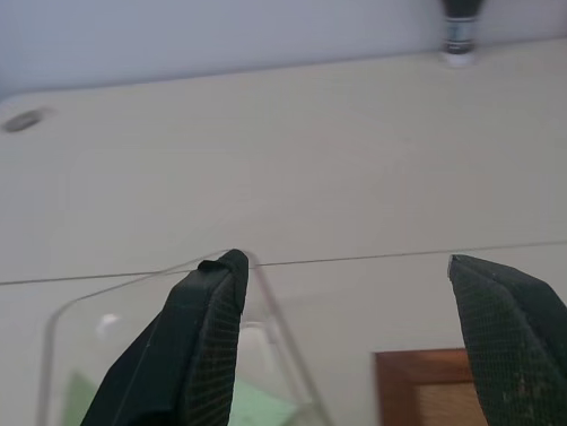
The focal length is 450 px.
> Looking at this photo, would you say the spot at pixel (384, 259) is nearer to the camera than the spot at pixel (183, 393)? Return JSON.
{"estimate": false}
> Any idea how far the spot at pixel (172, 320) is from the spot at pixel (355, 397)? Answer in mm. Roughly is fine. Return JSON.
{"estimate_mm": 166}
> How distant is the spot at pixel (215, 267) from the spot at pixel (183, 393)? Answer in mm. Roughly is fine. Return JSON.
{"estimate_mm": 35}
